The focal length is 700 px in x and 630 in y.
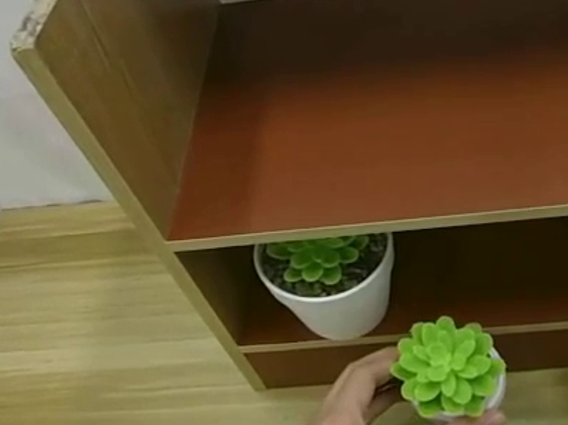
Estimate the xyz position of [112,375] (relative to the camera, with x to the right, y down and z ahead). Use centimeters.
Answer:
(-14.4, 15.1, 64.5)

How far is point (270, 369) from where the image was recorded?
0.579m

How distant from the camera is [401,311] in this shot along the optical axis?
0.621 metres

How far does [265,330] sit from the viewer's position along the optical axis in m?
0.538

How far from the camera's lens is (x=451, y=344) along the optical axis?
1.372ft

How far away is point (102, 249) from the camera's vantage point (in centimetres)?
74.5

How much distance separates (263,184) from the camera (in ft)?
1.399

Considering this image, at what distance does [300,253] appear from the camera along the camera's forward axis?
0.441m

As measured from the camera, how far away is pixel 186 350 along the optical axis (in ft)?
2.111

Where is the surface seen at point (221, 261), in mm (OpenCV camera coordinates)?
(-43, 37, 508)

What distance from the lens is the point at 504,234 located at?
60.4 cm
